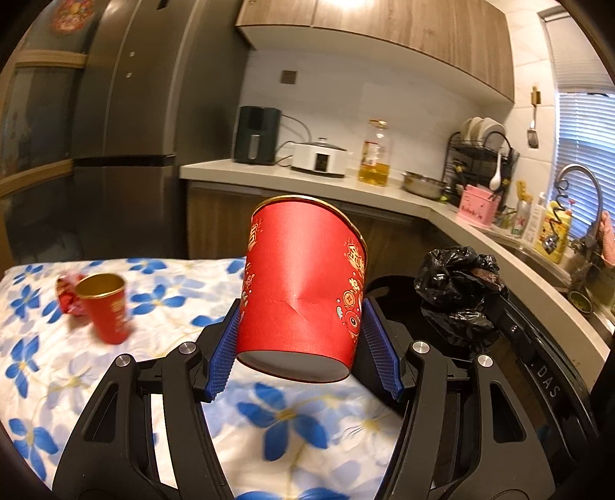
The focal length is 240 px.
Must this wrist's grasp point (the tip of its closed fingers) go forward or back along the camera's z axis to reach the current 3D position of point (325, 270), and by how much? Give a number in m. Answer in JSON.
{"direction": "back", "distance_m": 0.030}

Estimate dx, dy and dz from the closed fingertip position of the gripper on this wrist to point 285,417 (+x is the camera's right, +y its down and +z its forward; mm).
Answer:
(-22, 158, 79)

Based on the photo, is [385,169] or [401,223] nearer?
[401,223]

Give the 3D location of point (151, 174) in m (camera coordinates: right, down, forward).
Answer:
(-0.561, -0.256, 0.693)

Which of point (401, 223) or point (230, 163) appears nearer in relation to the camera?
point (401, 223)

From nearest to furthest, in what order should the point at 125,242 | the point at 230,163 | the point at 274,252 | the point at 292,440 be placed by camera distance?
the point at 274,252
the point at 292,440
the point at 125,242
the point at 230,163

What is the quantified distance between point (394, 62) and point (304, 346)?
1.444m

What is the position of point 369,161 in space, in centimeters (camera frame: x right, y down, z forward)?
(31.7, -41.3, 107.5)

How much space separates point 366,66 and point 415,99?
0.353m

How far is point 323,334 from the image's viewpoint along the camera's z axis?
0.270 feet

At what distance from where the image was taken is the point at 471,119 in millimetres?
895

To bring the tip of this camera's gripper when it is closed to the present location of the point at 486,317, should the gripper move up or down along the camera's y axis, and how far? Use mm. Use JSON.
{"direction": "down", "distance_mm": 19}

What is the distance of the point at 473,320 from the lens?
130mm

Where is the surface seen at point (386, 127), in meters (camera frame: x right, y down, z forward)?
(0.412, -0.596, 1.031)

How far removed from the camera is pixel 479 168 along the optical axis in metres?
1.026

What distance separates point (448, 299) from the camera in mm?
149

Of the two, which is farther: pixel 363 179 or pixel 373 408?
pixel 363 179

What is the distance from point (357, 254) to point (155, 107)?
0.876 metres

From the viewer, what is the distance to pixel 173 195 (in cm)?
78.9

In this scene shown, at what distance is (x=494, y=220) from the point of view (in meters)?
0.889

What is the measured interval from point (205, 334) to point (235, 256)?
899 millimetres

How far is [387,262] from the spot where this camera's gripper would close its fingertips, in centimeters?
85.3

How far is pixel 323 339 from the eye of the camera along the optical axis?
81 millimetres

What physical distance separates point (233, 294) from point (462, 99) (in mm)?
1675

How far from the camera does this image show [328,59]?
3.458 ft

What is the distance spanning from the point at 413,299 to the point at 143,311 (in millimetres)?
489

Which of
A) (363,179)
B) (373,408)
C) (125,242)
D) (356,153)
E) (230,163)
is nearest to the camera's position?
(373,408)
